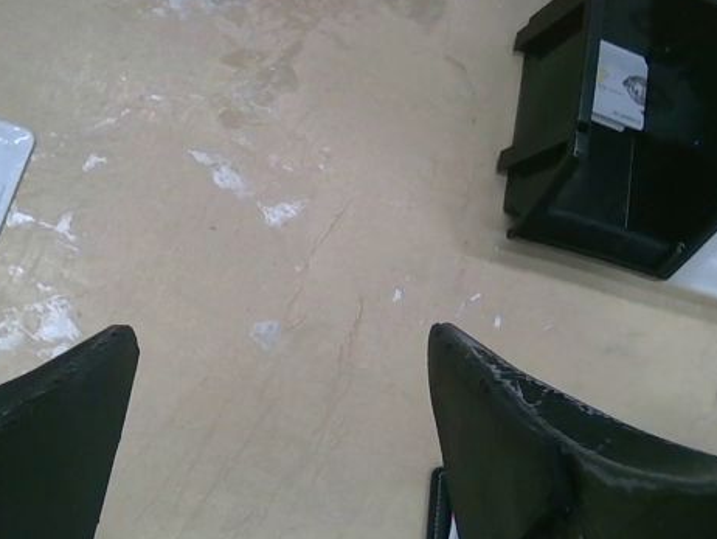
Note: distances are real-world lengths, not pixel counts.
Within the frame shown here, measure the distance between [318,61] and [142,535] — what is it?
287 mm

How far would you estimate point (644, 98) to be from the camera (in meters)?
0.448

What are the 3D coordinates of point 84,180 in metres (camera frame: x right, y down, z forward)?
(-0.148, -0.048, 0.314)

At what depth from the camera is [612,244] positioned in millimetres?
385

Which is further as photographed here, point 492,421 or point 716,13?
point 716,13

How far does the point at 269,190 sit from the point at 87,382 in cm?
25.0

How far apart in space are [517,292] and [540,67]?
0.486ft

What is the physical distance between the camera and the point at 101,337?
127 mm

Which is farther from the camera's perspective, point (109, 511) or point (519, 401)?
point (109, 511)

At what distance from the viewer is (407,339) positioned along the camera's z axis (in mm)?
373

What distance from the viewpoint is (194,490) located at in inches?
12.64

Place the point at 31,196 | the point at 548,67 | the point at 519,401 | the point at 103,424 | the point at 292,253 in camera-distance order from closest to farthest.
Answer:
the point at 519,401 → the point at 103,424 → the point at 31,196 → the point at 292,253 → the point at 548,67

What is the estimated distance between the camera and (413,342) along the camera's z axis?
374 millimetres

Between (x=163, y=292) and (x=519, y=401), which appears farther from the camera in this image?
(x=163, y=292)

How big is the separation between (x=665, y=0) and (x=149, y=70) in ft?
1.075

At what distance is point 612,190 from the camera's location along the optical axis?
1.426 feet

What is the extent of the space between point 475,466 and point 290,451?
0.247 m

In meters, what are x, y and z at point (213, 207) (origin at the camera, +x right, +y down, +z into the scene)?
(-0.083, -0.035, 0.339)

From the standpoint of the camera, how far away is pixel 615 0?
396 millimetres

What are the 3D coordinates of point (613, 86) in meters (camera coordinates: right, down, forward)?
(0.183, -0.132, 0.439)

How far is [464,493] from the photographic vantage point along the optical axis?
118 millimetres

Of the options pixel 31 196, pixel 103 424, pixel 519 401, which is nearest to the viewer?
pixel 519 401

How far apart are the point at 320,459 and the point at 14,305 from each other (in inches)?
7.26
